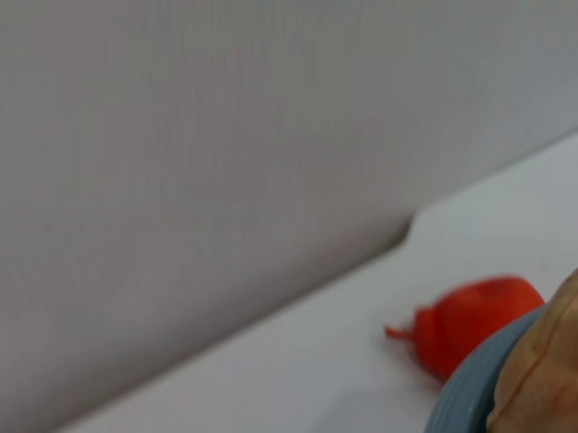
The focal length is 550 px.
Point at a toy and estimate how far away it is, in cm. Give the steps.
Location: (470, 323)
Endpoints: (413, 355), (514, 276)
Size in the image = sqrt((514 - 413)^2 + (355 - 276)^2) = 128 px
Real size: about 8.2 cm
Distance from the camera = focal length * real size / size in the image = 550 * 8.2 / 128 = 35.2 cm
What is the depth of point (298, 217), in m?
0.381
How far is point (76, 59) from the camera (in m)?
0.231
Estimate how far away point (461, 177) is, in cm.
48.4
